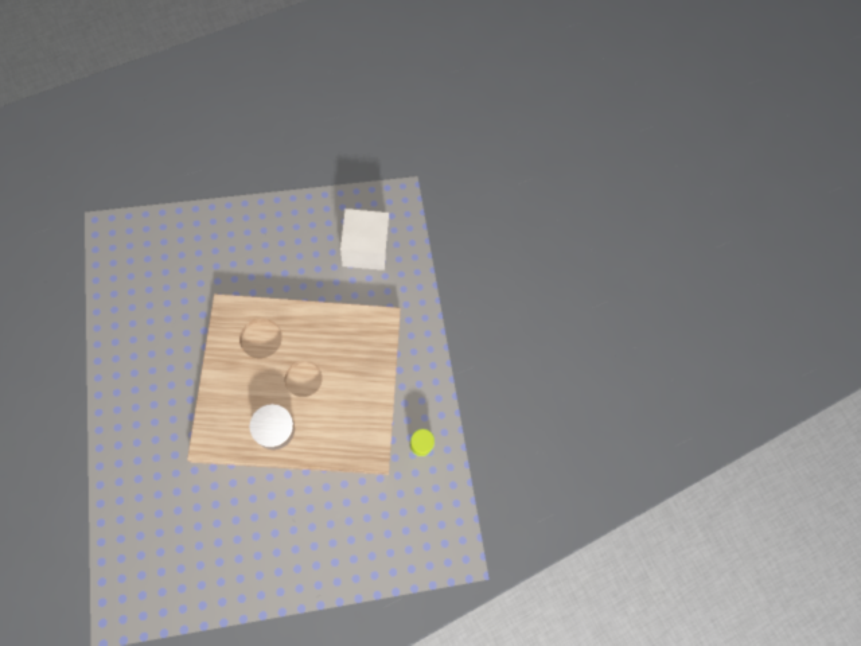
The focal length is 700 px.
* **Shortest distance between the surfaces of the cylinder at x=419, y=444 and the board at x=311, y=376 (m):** 0.018
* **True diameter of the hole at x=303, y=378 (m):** 0.035
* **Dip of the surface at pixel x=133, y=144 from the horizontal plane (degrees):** 0
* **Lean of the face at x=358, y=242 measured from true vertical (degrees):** 88
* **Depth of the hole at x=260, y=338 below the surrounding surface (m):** 0.010
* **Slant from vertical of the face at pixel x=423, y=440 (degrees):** 90
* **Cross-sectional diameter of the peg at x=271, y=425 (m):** 0.037
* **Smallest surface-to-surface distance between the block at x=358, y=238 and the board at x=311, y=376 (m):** 0.045
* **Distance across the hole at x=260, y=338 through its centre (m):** 0.039
